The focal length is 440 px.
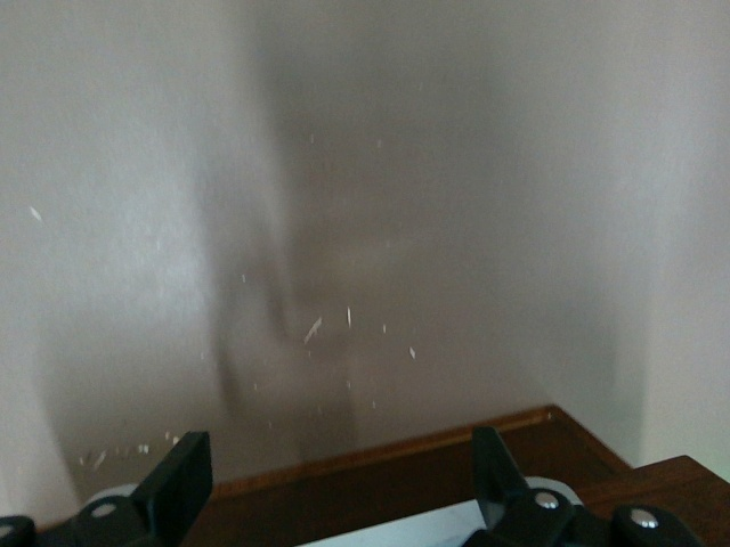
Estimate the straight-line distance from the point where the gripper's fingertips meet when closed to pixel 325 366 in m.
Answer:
0.11

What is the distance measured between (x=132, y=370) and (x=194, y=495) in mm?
133

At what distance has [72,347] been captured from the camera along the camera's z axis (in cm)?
23.4

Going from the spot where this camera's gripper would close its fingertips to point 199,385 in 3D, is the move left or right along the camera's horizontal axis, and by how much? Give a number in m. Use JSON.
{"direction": "left", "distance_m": 0.088}

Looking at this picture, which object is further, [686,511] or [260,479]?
[260,479]

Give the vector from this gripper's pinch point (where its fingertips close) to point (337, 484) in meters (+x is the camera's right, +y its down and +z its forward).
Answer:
(-0.008, 0.061, 0.098)

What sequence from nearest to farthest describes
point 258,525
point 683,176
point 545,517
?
point 545,517 < point 258,525 < point 683,176

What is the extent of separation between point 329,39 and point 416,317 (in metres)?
0.16

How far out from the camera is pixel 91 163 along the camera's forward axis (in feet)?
0.71

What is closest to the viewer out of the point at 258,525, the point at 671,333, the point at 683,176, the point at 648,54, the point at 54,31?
the point at 54,31

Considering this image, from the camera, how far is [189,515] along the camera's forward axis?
0.13m

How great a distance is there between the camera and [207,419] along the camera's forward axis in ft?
0.85

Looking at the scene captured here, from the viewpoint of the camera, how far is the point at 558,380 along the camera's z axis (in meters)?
0.31

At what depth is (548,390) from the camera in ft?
1.02

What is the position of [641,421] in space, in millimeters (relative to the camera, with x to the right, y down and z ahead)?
(209, 109, 335)

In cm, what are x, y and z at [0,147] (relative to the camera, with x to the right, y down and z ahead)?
(-17.2, -6.1, 20.6)

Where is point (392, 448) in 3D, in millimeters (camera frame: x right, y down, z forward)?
(16, 111, 289)

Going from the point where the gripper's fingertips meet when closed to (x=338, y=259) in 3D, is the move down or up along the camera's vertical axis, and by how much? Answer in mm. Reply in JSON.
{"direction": "up", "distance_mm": 73}

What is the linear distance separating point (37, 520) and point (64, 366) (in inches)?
3.81

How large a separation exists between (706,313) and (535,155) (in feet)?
0.62

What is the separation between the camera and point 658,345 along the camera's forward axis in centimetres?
32.1

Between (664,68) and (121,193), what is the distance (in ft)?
1.06

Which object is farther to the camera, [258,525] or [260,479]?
[260,479]

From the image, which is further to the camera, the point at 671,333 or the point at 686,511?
the point at 671,333

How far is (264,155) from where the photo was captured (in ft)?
0.76

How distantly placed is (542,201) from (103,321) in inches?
10.34

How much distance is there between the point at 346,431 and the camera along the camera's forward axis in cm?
28.3
